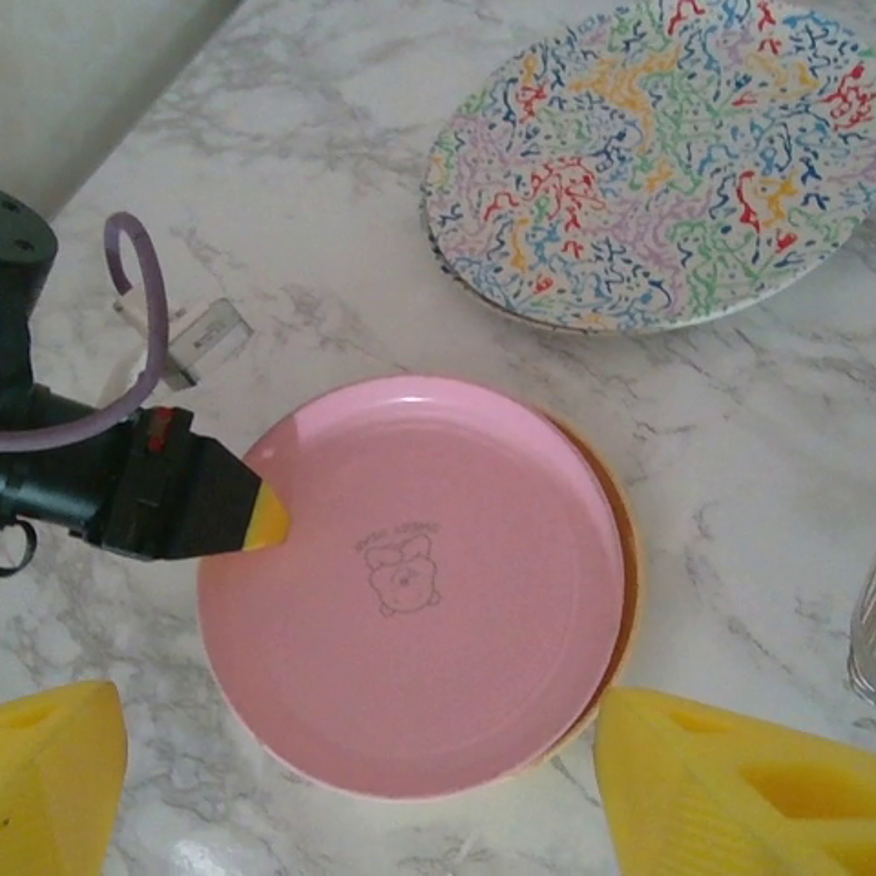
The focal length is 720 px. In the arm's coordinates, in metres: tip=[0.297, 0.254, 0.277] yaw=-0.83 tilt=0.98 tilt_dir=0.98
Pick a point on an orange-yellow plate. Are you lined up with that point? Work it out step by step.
Orange-yellow plate: pixel (630, 548)
Spot straight below the gripper: (567, 809)
Gap right in the picture ≈ 0.044 m
Gap up in the picture ≈ 0.102 m
Picture right, in the arm's axes = (cos(yaw), sin(yaw)) = (cos(-0.83), sin(-0.83)) = (0.675, -0.738)
Picture up, in the arm's axes = (-sin(yaw), cos(yaw)) = (0.738, 0.675)
Move = gap right × picture right + gap up × picture up = 0.044 × (0.675, -0.738) + 0.102 × (0.738, 0.675) = (0.105, 0.036) m
Target = tip + move = (0.297, 0.254) + (0.105, 0.036) = (0.402, 0.290) m
Length of the move = √(0.105² + 0.036²) = 0.111 m
Lined up (within 0.02 m)? 0.111 ≥ 0.02, so no
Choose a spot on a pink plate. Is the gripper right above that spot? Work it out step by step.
Pink plate: pixel (420, 584)
Spot straight below the gripper: (567, 809)
Gap right in the picture ≈ -0.054 m
Gap up in the picture ≈ 0.098 m
Picture right, in the arm's axes = (cos(yaw), sin(yaw)) = (cos(-0.83), sin(-0.83)) = (0.675, -0.738)
Picture up, in the arm's axes = (-sin(yaw), cos(yaw)) = (0.738, 0.675)
Move = gap right × picture right + gap up × picture up = -0.054 × (0.675, -0.738) + 0.098 × (0.738, 0.675) = (0.036, 0.106) m
Target = tip + move = (0.297, 0.254) + (0.036, 0.106) = (0.333, 0.360) m
Length of the move = √(0.036² + 0.106²) = 0.112 m
Lined up (within 0.02 m)? 0.112 ≥ 0.02, so no
